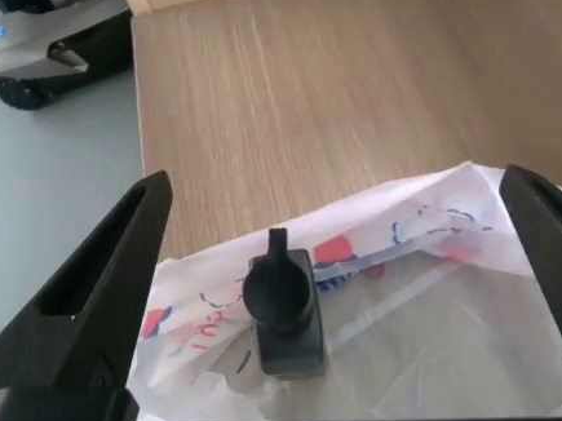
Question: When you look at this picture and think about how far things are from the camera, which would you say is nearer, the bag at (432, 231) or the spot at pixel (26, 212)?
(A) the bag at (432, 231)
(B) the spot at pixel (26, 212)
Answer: (A) the bag at (432, 231)

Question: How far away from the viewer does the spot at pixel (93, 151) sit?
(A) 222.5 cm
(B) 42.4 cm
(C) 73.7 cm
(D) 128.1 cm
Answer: (D) 128.1 cm

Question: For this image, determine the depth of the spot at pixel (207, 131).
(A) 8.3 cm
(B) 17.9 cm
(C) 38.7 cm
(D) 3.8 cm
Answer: (C) 38.7 cm

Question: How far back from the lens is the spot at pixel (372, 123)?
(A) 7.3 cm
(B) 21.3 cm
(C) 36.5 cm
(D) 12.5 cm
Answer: (C) 36.5 cm

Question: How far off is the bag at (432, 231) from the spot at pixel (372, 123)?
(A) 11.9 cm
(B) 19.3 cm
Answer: (A) 11.9 cm

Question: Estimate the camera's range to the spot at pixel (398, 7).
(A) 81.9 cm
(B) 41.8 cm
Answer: (B) 41.8 cm

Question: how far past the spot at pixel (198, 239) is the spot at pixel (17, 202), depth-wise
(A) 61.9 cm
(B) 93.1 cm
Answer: (B) 93.1 cm

